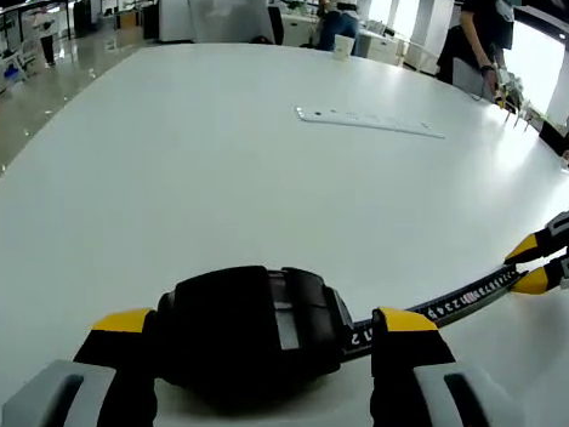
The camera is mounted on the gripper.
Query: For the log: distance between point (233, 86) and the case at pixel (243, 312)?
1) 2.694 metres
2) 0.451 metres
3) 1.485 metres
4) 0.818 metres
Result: 2
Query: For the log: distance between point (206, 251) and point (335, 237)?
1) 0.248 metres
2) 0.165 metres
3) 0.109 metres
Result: 3
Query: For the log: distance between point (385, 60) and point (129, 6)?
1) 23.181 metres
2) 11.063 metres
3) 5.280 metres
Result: 3
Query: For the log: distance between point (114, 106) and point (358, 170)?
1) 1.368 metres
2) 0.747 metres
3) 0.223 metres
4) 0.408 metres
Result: 4
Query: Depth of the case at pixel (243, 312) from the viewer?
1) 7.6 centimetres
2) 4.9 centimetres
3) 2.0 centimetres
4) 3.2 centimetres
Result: 1
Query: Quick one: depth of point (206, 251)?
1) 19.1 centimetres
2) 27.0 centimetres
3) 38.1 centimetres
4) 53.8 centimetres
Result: 1
